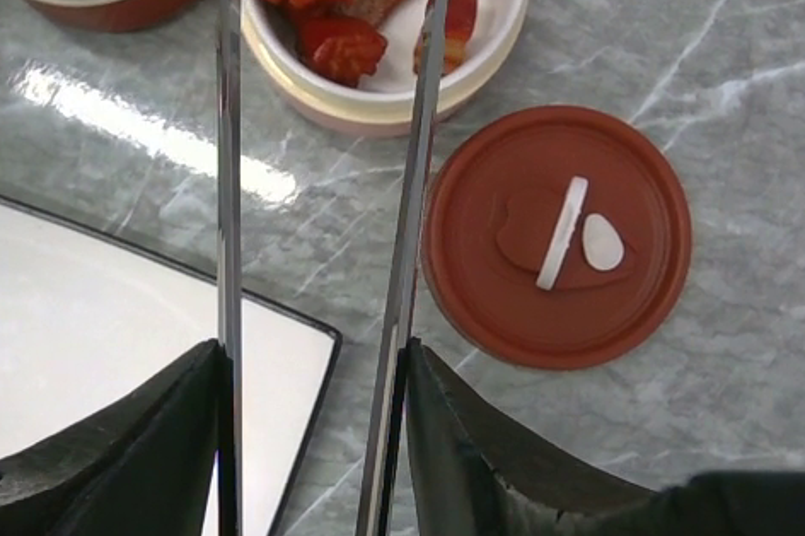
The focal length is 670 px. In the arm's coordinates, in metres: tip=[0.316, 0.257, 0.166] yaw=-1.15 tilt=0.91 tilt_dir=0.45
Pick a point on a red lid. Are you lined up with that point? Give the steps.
Red lid: pixel (498, 192)
Going straight down, the gripper lands at: (335, 330)
Error right in the image ≈ 0.069 m
Error up in the image ≈ 0.059 m
Image right, in the arm's axes = (cos(yaw), sin(yaw)) = (cos(-1.15), sin(-1.15)) = (0.408, -0.913)
Image up, in the arm's axes = (-sin(yaw), cos(yaw)) = (0.913, 0.408)
Move = error right * image right + error up * image up = 0.069 * (0.408, -0.913) + 0.059 * (0.913, 0.408) = (0.082, -0.039) m
New position = tip + move = (0.316, 0.257) + (0.082, -0.039) = (0.398, 0.218) m
Length of the move = sqrt(0.082^2 + (-0.039)^2) = 0.091 m
Lined up (within 0.02 m)? 0.091 >= 0.02, so no
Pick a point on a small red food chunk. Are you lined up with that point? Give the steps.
Small red food chunk: pixel (343, 48)
Going straight down, the gripper lands at: (335, 330)
Error right in the image ≈ 0.004 m
Error up in the image ≈ 0.109 m
Image right, in the arm's axes = (cos(yaw), sin(yaw)) = (cos(-1.15), sin(-1.15)) = (0.408, -0.913)
Image up, in the arm's axes = (-sin(yaw), cos(yaw)) = (0.913, 0.408)
Move = error right * image right + error up * image up = 0.004 * (0.408, -0.913) + 0.109 * (0.913, 0.408) = (0.101, 0.041) m
New position = tip + move = (0.316, 0.257) + (0.101, 0.041) = (0.417, 0.298) m
Length of the move = sqrt(0.101^2 + 0.041^2) = 0.109 m
Lined up (within 0.02 m)? 0.109 >= 0.02, so no
